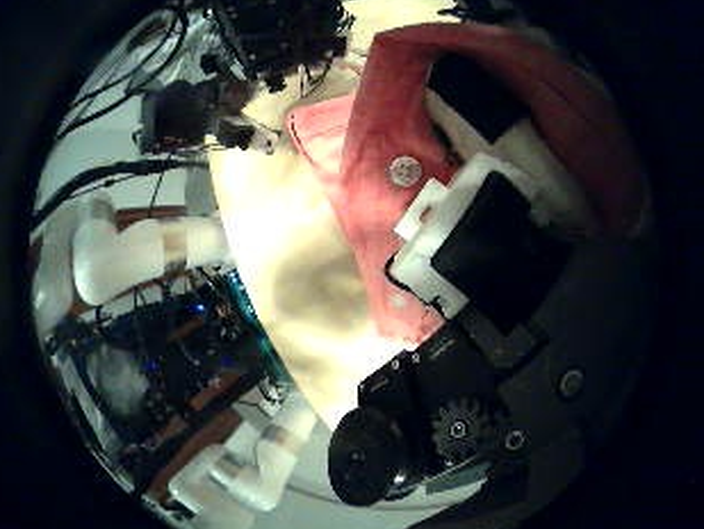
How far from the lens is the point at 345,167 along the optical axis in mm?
173

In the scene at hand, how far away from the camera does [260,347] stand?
1.254 feet

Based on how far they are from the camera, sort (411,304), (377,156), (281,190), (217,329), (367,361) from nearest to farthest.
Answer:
(377,156) → (411,304) → (281,190) → (367,361) → (217,329)

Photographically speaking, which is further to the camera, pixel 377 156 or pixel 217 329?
pixel 217 329

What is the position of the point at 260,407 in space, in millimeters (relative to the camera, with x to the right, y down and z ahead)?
(-551, 894, 784)

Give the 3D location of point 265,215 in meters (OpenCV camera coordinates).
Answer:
(-0.130, -0.074, 0.235)

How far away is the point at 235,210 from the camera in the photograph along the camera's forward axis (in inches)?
9.79

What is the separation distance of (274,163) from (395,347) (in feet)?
1.050

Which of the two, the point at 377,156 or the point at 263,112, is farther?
the point at 263,112

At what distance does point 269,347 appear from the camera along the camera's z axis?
0.371 m

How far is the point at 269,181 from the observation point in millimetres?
220

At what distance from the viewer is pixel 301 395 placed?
34.8 centimetres

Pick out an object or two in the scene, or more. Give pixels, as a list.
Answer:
- cloth (406,106)

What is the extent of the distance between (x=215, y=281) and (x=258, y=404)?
933 mm

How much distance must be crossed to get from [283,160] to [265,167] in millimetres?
35

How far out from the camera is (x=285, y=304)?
0.262m

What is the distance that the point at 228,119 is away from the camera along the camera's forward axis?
0.342ft

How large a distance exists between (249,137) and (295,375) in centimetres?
39.5
